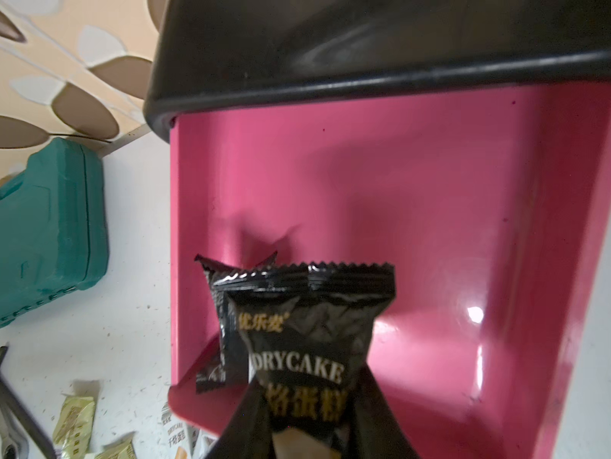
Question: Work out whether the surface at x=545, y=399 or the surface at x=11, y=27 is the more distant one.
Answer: The surface at x=11, y=27.

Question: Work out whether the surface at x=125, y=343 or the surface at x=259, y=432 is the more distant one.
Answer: The surface at x=125, y=343.

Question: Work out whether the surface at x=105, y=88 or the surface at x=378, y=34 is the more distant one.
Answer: The surface at x=105, y=88.

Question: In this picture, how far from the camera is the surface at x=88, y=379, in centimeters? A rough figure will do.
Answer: 33 centimetres.

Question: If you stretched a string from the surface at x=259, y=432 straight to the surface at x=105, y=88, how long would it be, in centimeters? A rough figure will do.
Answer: 38 centimetres.

